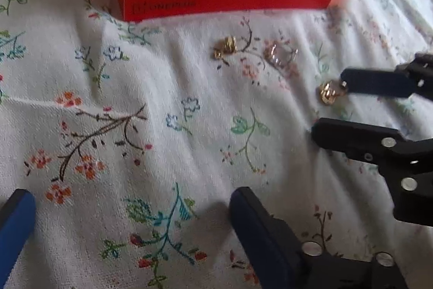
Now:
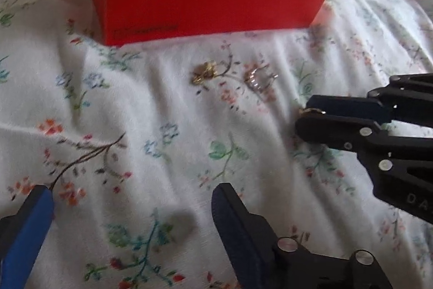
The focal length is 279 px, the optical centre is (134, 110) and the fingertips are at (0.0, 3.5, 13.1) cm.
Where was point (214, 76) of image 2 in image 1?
[235, 51]
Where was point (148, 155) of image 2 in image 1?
[170, 127]
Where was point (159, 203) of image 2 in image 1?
[180, 177]
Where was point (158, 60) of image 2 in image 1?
[178, 35]
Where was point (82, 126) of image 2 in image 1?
[101, 98]
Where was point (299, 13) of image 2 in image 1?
out of view
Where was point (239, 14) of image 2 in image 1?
out of view
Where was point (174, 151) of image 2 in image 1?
[195, 125]
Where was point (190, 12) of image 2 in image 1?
out of view
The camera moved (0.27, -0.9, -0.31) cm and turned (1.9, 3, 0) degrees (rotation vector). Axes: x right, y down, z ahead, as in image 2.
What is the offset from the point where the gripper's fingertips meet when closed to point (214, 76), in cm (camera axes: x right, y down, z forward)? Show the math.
In image 1: (235, 51)
Lens distortion: too large to triangulate
Depth ≈ 16.2 cm
Right of the camera ≈ 4.9 cm
Down from the camera ≈ -2.0 cm
From the fingertips = (right, down, depth) − fingertips = (4.9, -2.0, 16.2) − (0.0, 3.5, 13.1) = (4.9, -5.5, 3.1) cm
Between the fingers? no
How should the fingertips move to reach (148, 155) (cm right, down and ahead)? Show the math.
In image 1: (170, 127)
Lens distortion: small
With the camera's turn undone = (170, 127) rotated by (-1.9, -3, 0) degrees = (155, 136)
Shift in y = 136 − 155 = -19 px
Pixels from centre = 136 − 110 = 26 px
Depth = (focal length × move down − pixels from centre × move ahead) ÷ shift = (279 × (-0.9) − 26 × (-0.31)) ÷ (-19) = (-251.1 − (-8.06)) ÷ (-19) = -243.04 ÷ (-19) = 12.8 cm
Right of the camera = (x − centre x) × depth ÷ focal length = (148 − 134) × 12.8 ÷ 279 = 0.6 cm
Down from the camera = (y − centre y) × depth ÷ focal length = (155 − 110) × 12.8 ÷ 279 = 2.1 cm
From the fingertips = (right, down, depth) − fingertips = (0.6, 2.1, 12.8) − (0.0, 3.5, 13.1) = (0.6, -1.4, -0.3) cm
Between the fingers? maybe
